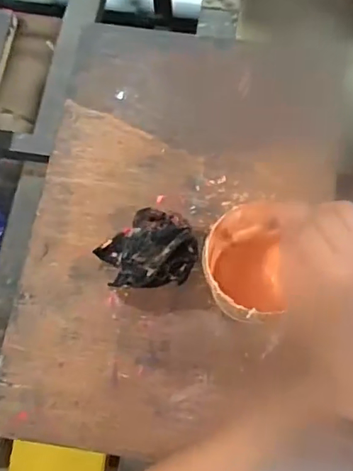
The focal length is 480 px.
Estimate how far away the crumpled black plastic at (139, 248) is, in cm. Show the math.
Edge pixels: (92, 253), (200, 253)
Actual size ≈ 13.7 cm
Size in pixels = 200 − 92 = 108 px
Depth = focal length × actual size ÷ size in pixels = 480 × 13.7 ÷ 108 = 60.9 cm
